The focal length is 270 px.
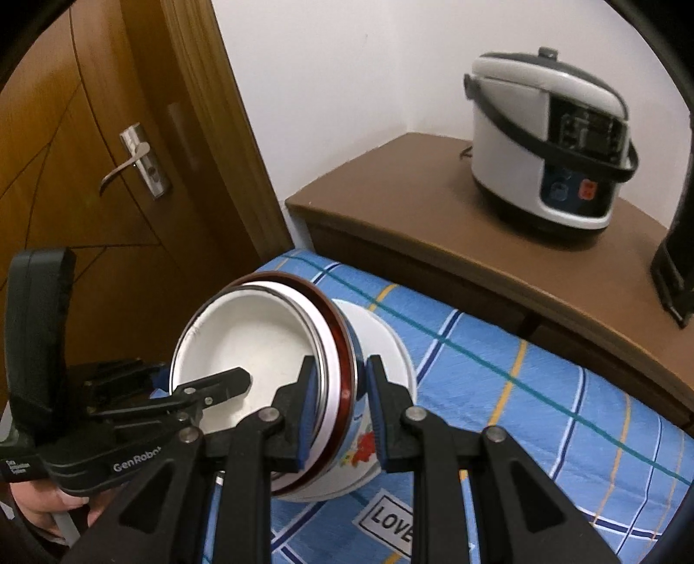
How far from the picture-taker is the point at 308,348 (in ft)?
0.509

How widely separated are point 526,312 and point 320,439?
0.809ft

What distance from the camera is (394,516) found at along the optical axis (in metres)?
0.144

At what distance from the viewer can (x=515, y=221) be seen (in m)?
0.266

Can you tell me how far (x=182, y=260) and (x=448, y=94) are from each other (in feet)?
2.236

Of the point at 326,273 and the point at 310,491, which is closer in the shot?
the point at 310,491

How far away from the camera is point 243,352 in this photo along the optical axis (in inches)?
6.57

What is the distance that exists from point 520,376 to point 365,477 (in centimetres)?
16.0

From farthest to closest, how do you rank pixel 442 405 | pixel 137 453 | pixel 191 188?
pixel 191 188, pixel 442 405, pixel 137 453

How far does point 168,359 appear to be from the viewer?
0.536 m

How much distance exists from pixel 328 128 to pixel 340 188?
11.8 centimetres

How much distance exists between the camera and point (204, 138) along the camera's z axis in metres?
0.252

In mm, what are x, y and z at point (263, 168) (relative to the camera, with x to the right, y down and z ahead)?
(-105, -176, 325)

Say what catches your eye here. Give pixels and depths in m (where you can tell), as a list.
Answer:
- metal lever handle [138, 155]: 0.321 m
- wooden door [87, 174]

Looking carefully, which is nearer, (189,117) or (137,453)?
(137,453)

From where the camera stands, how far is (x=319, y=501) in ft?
0.530

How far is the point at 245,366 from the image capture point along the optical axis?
6.57 inches

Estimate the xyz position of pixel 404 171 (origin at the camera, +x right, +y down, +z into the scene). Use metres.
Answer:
(0.108, -0.206, 0.394)
